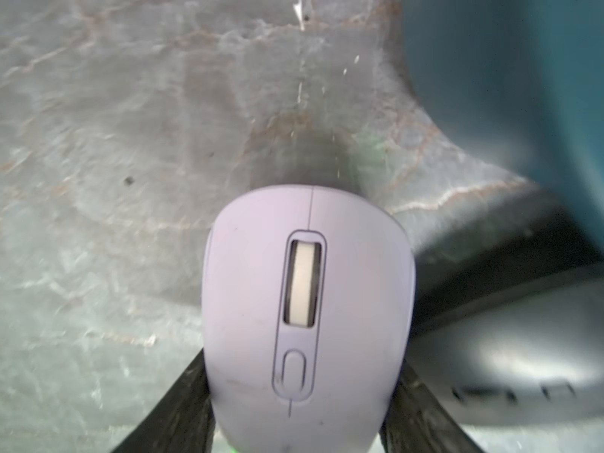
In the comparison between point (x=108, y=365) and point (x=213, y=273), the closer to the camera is point (x=213, y=273).
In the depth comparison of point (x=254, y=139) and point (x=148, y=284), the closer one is point (x=254, y=139).
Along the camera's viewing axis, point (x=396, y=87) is 3.1 in out.
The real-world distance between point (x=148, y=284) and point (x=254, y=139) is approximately 2.9 in.
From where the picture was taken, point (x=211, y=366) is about 2.8 in away.
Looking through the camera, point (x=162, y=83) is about 3.2 in away.
